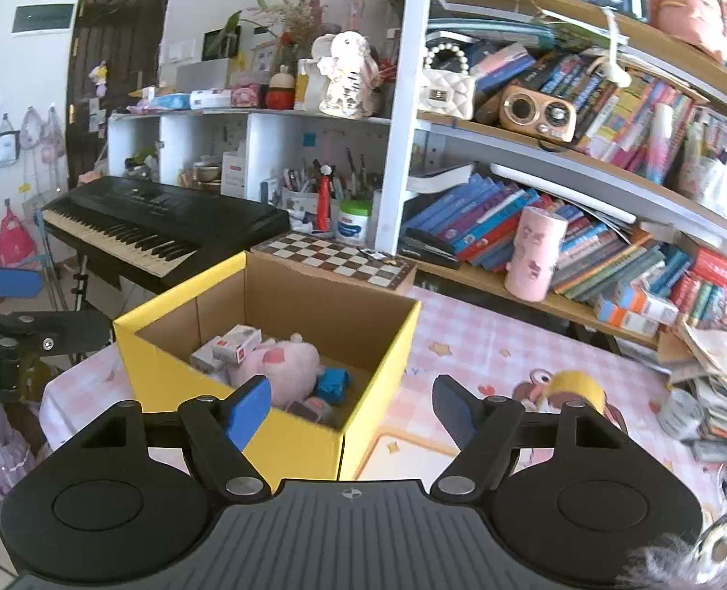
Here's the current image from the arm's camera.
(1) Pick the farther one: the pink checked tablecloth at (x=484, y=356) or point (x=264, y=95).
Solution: point (x=264, y=95)
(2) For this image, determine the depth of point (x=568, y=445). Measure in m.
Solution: 0.064
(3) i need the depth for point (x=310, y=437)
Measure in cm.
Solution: 22.2
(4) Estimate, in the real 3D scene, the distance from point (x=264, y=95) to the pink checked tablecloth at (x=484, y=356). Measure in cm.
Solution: 77.0
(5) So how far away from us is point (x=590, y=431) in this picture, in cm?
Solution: 7.1
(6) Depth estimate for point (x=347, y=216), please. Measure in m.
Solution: 0.790
